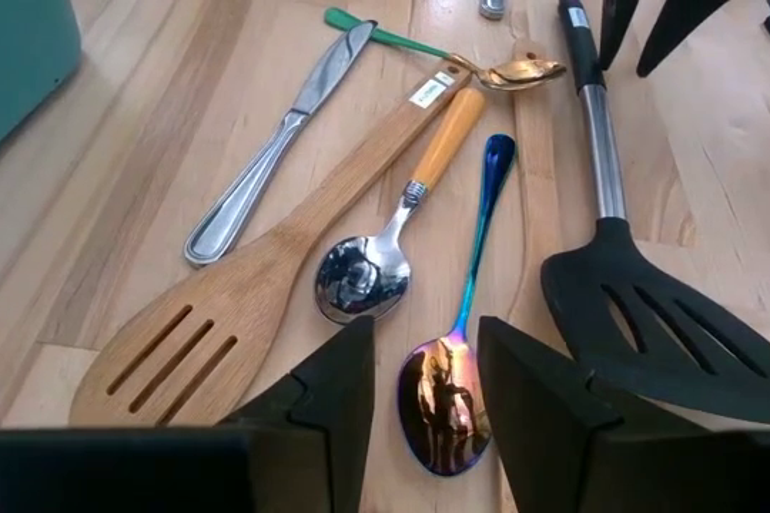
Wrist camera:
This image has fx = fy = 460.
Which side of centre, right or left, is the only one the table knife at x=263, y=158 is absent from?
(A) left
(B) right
(B) right
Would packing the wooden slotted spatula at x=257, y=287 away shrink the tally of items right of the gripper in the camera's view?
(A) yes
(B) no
(B) no
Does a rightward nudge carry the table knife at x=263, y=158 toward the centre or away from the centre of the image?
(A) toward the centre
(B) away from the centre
(A) toward the centre
